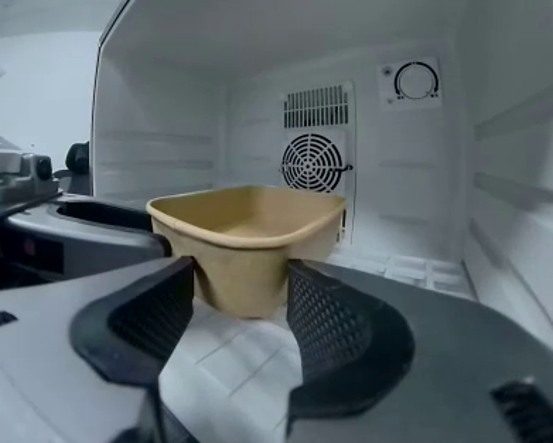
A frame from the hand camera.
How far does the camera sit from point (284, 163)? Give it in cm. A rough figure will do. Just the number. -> 28
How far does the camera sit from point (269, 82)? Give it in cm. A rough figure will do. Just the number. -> 27
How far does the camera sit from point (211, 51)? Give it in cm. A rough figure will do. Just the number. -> 18
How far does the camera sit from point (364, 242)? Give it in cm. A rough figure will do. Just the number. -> 26
